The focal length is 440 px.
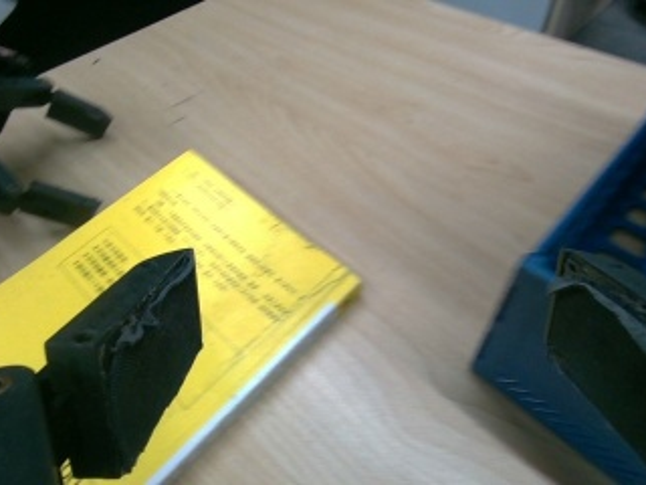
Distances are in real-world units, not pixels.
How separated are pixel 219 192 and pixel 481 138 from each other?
192 millimetres

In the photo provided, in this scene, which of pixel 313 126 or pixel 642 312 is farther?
pixel 313 126

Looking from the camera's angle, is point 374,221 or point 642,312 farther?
point 374,221

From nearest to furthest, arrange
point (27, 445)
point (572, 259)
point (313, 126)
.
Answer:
point (27, 445) → point (572, 259) → point (313, 126)

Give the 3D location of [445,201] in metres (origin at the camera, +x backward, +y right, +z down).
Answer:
(-0.283, 0.080, -0.027)

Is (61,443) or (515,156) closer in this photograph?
(61,443)

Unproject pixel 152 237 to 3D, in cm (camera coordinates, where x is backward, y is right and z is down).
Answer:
(-25.1, -9.6, -0.3)

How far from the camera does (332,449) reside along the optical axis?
197mm

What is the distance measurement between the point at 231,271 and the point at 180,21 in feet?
1.177

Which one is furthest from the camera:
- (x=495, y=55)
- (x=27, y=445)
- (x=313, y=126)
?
(x=495, y=55)

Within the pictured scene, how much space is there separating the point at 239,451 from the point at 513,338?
0.427ft

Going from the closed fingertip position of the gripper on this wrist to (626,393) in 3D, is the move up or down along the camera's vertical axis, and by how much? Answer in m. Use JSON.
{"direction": "down", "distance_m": 0.018}

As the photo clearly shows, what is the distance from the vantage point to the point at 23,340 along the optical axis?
0.725 feet

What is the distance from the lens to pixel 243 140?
33.7cm

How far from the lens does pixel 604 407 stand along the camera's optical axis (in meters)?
0.077

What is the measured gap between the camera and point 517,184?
11.30 inches

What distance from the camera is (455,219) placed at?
273mm

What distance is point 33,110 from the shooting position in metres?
0.383

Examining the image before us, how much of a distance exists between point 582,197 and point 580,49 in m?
0.309

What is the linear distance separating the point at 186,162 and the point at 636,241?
0.276 meters

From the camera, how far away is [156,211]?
26.1cm

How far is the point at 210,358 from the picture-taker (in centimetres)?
20.8

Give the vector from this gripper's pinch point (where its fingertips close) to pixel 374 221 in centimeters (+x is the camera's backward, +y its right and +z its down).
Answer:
(-16.5, 2.1, -2.0)

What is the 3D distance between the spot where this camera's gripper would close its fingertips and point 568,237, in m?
0.089

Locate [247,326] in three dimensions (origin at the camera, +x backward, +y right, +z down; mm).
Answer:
(-217, -37, 41)

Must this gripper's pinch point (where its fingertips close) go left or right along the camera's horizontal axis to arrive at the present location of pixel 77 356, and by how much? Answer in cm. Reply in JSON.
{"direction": "left", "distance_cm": 4.5}

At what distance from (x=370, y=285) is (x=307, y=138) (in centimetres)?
13.9
